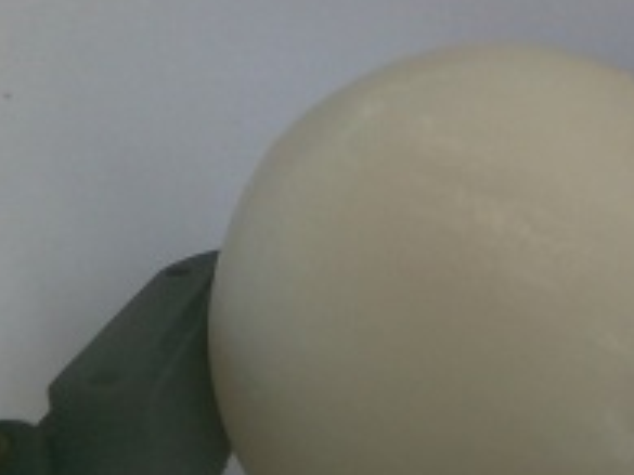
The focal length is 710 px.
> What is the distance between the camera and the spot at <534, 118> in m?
0.068 m.
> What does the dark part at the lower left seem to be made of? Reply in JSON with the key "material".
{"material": "plastic"}
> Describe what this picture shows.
A large, smooth, cream-coloured rounded object fills much of the view beside a dark gripper part, against a plain pale background.
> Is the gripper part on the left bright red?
No, it's dark grey-green.
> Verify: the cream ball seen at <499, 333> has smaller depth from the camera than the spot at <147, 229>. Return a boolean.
True
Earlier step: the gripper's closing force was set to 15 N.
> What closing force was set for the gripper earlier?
The closing force was set to 15 N.
